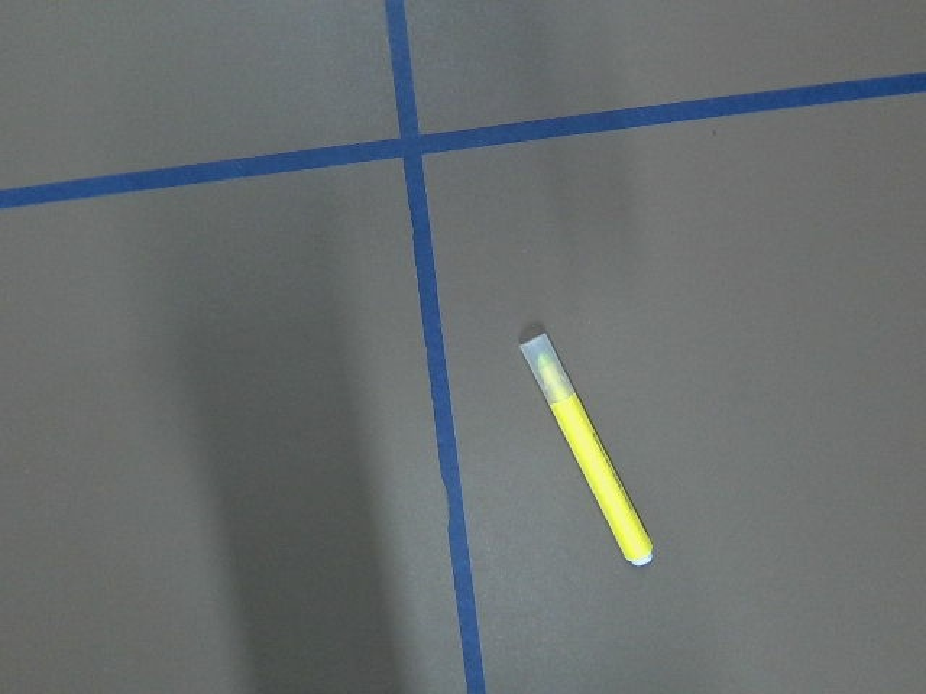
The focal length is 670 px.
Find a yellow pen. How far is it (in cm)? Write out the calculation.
Location: (625, 524)
Edges: (532, 338), (645, 563)
Size in the image = √((645 - 532)² + (563 - 338)²) = 252 px
True size ≈ 13.7 cm
Depth = focal length · true size / size in the image = 670 · 13.7 / 252 = 36.4 cm
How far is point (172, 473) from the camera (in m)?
0.369
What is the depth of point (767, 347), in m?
0.361
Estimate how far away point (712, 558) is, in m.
0.369
